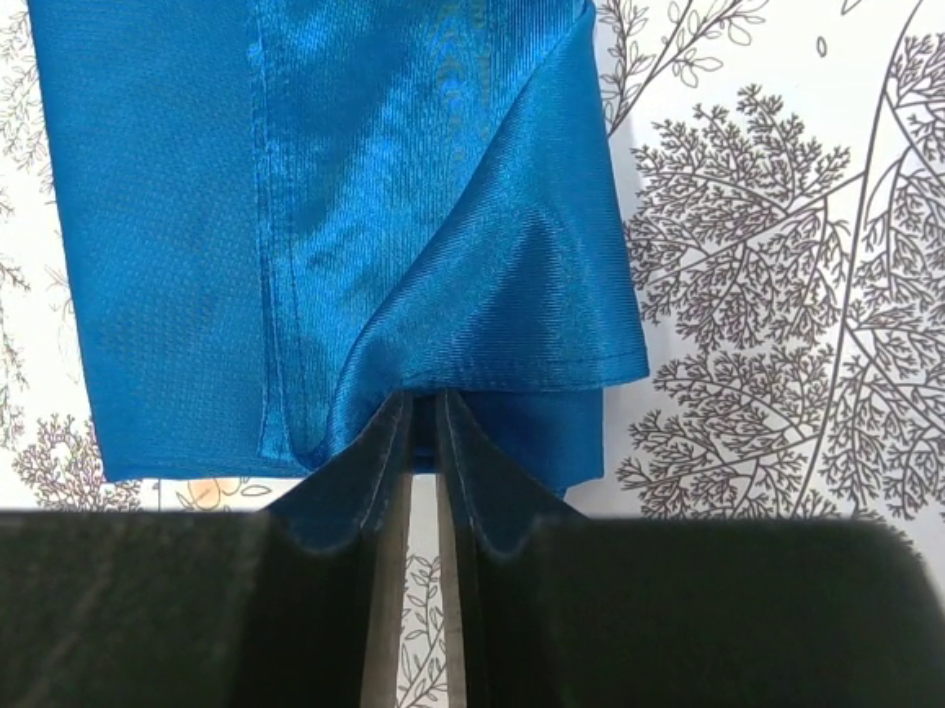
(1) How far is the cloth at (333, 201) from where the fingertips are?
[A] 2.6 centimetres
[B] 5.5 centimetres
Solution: B
